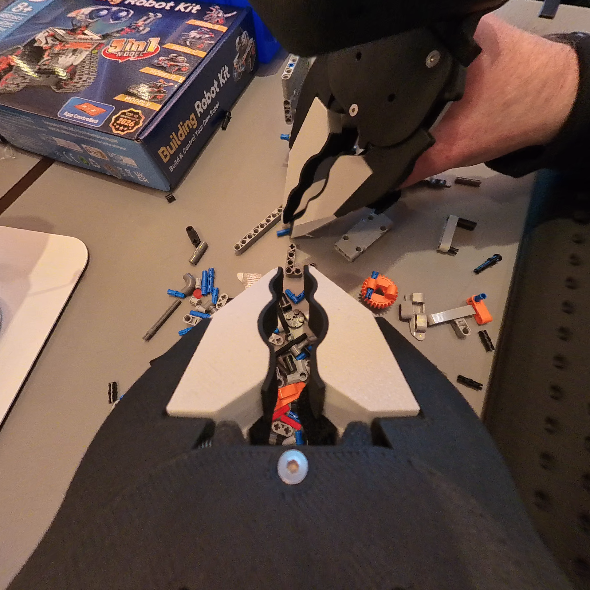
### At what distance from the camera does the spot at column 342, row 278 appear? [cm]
22.4

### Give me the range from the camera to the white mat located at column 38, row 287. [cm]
23.4

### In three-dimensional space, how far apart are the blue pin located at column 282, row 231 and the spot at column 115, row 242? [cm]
17.1

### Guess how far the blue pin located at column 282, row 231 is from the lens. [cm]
23.9

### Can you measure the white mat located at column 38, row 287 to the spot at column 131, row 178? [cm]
14.0

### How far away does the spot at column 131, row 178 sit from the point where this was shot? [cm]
26.8

